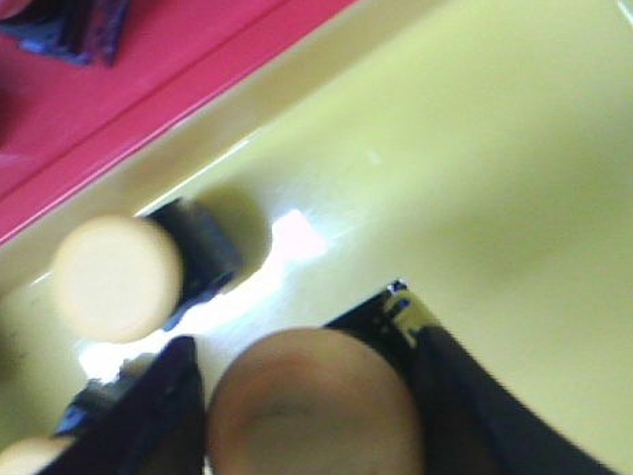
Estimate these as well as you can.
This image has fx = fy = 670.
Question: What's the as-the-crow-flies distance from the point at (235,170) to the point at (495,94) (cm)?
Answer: 10.4 cm

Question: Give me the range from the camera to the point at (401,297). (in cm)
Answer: 15.0 cm

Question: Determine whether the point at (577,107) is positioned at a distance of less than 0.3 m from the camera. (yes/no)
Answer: yes

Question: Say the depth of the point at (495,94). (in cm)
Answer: 25.1 cm

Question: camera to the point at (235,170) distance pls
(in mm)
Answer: 268 mm

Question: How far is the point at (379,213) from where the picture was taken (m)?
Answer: 0.259 m

